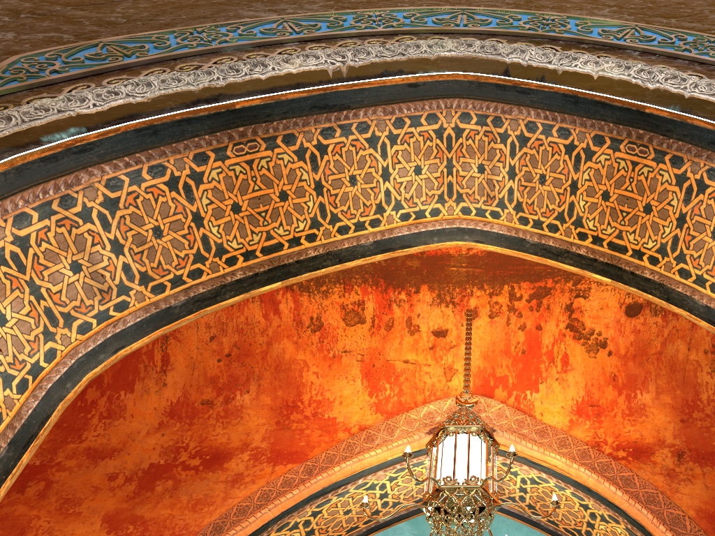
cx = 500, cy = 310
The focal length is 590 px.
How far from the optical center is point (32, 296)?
262cm

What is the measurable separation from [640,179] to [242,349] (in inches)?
156

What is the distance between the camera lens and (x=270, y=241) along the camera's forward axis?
3.40 metres

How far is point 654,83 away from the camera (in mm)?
2918

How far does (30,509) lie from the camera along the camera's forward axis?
468 centimetres

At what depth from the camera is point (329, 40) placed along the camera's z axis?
11.8ft

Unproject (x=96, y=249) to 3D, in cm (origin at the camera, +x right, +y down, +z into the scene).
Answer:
(-191, -29, 280)

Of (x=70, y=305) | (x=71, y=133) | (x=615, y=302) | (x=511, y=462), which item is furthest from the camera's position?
(x=615, y=302)

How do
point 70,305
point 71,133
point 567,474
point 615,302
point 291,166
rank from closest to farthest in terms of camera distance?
1. point 71,133
2. point 70,305
3. point 291,166
4. point 567,474
5. point 615,302

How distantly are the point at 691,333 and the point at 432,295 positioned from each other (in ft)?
8.03

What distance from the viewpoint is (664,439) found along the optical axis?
17.5ft

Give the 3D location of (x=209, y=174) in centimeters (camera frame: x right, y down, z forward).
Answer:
(-148, -68, 300)

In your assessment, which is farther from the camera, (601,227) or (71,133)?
(601,227)

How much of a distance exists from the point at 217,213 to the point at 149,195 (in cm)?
34

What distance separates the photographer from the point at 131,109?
9.04 feet

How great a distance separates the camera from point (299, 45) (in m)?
3.53

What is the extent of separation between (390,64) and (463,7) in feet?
3.82

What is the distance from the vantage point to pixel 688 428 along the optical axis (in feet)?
17.7

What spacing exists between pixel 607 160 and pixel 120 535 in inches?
176

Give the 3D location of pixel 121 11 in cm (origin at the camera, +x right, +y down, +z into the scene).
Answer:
(-256, -199, 395)

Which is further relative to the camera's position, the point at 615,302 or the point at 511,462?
the point at 615,302

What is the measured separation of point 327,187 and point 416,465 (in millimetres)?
2948
